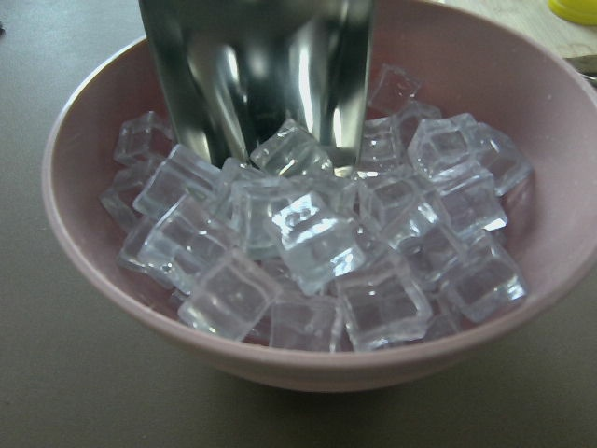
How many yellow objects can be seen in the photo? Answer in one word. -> One
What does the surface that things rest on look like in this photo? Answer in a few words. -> A plain greyish tabletop
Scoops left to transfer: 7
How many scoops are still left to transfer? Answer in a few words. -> 7 scoops
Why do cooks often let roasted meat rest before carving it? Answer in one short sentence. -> Resting helps the meat keep its juices when it is cut.
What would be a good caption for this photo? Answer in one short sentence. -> A pink bowl holds a pile of clear, ice-like cubes.
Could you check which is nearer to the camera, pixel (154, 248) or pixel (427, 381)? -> pixel (154, 248)
